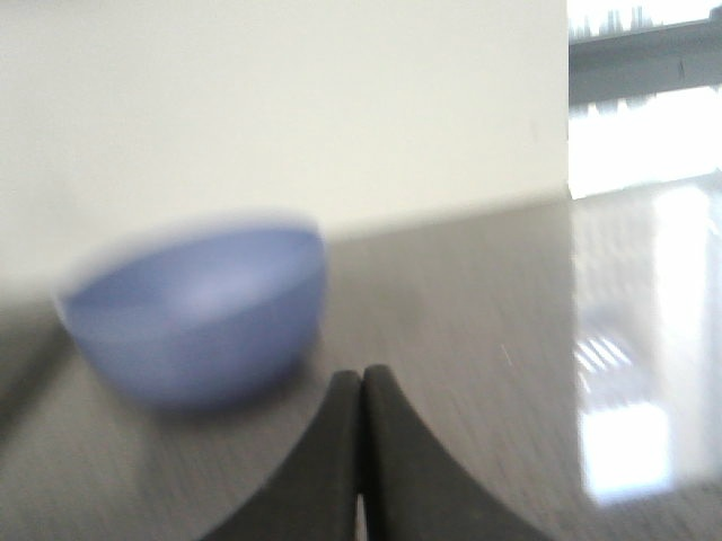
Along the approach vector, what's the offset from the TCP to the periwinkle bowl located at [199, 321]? 0.137 metres
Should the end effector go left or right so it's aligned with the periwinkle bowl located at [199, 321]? Left
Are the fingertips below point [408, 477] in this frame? No
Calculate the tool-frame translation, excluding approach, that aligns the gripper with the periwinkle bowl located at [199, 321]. 0.077 metres to the left, 0.049 metres down
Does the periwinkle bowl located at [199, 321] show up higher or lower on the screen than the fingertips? Higher
